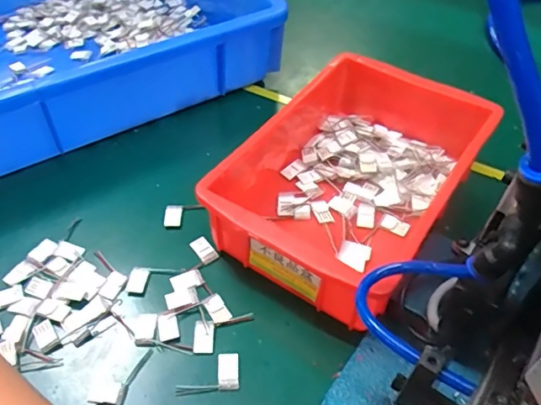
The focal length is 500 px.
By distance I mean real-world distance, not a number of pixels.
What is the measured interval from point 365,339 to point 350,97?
0.708 ft

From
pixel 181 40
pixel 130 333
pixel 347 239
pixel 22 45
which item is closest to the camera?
pixel 130 333

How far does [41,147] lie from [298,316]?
0.782 feet

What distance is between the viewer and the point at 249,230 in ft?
0.952

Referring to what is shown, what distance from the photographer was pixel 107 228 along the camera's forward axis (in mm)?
362

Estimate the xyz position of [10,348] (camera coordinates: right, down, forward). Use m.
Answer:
(-0.156, 0.088, 0.295)

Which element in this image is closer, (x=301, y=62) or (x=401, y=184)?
(x=401, y=184)

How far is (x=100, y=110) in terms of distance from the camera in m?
0.389

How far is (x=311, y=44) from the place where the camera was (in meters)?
0.550

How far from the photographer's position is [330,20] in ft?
1.892

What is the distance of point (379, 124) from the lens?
1.395 feet

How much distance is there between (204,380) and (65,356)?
86 millimetres

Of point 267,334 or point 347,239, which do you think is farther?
point 347,239

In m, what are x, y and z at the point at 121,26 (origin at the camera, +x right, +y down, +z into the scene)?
(-0.158, -0.187, 0.523)

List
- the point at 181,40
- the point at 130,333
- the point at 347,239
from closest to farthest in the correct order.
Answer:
the point at 130,333 < the point at 347,239 < the point at 181,40

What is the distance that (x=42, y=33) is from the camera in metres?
0.518

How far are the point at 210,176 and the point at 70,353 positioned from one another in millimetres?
137

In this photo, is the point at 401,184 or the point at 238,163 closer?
the point at 238,163

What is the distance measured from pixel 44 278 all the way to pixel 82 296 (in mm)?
31

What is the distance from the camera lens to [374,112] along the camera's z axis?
1.396 ft

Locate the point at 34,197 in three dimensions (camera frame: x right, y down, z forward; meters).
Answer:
(-0.180, -0.004, 0.374)

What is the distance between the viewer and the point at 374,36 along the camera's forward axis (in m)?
0.567
